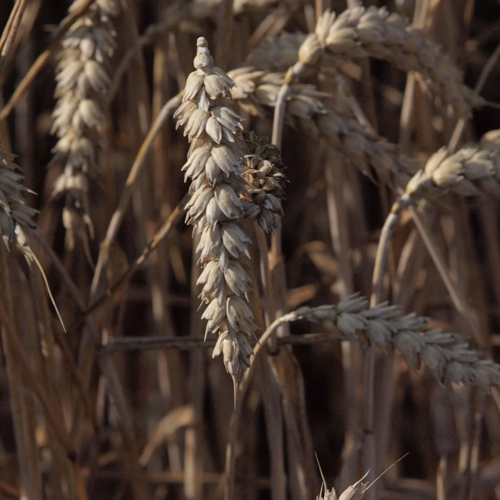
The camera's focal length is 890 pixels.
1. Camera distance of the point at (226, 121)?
I'd say 22.9 cm.
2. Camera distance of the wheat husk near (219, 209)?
I'd say 22.7 cm.
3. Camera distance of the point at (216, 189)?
I'd say 22.9 cm.
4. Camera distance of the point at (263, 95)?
I'd say 29.8 cm.
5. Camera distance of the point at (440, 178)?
I'd say 29.2 cm.
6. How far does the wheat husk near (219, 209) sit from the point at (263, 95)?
Roughly 8.4 cm in a straight line.
